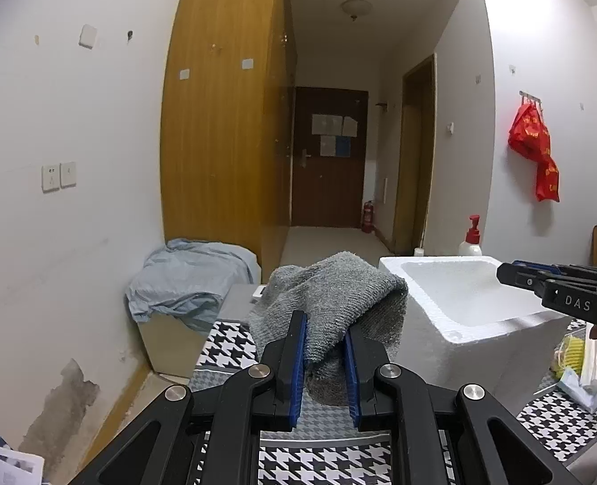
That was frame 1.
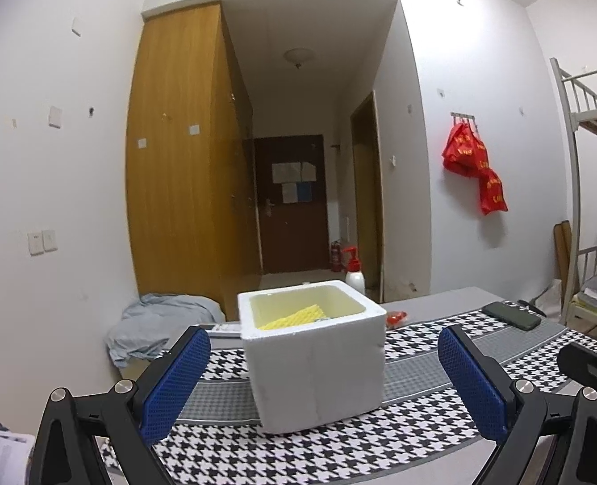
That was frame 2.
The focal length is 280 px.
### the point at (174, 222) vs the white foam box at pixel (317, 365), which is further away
The point at (174, 222)

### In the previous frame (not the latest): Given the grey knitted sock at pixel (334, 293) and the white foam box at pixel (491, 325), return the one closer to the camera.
The grey knitted sock

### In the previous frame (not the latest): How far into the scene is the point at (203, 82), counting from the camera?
4.1 feet

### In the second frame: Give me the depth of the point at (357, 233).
10.2 feet

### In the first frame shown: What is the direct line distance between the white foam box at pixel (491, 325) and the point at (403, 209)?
9.4 feet

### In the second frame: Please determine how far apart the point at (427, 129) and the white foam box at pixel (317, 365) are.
5.2 feet

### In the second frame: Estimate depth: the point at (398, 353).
1.6 feet

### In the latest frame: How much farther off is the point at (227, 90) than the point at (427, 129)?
1.6 feet

